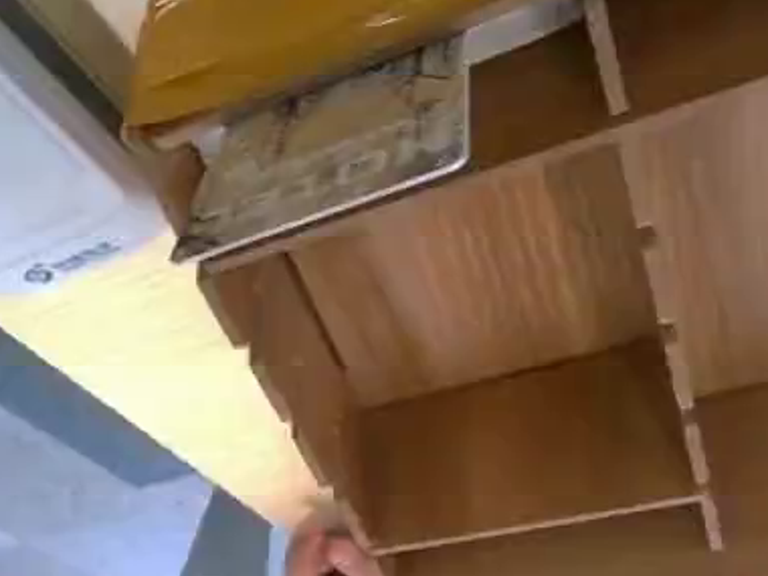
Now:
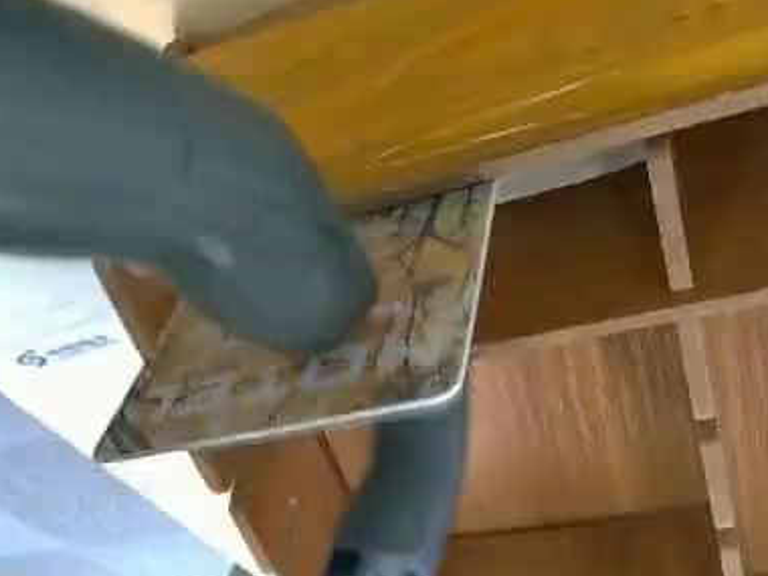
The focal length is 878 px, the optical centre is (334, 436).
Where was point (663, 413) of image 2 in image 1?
[607, 255]
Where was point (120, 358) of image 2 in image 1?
[109, 278]
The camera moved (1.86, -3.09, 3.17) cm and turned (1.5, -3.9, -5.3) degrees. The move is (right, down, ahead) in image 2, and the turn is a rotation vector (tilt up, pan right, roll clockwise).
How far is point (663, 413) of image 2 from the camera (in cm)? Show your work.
Same point in image 1: (607, 255)
Lens distortion: small
Corrected for the turn = (607, 255) rotated by (-1.5, 3.9, 5.3) degrees = (687, 304)
Shift in y = 304 − 413 = -109 px
Pixels from centre = 304 − 436 = -132 px
Depth = (focal length × move down − pixels from centre × move ahead) / shift = (878 × (-3.09) − (-132) × 3.17) / (-109) = (-2713.02 − (-418.44)) / (-109) = -2294.58 / (-109) = 21.1 cm
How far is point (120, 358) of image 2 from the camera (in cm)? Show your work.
Same point in image 1: (109, 278)
Lens distortion: small
Corrected for the turn = (109, 278) rotated by (-1.5, 3.9, 5.3) degrees = (187, 287)
Shift in y = 287 − 358 = -71 px
Pixels from centre = 287 − 436 = -149 px
Depth = (focal length × move down − pixels from centre × move ahead) / shift = (878 × (-3.09) − (-149) × 3.17) / (-71) = (-2713.02 − (-472.33)) / (-71) = -2240.69 / (-71) = 31.6 cm
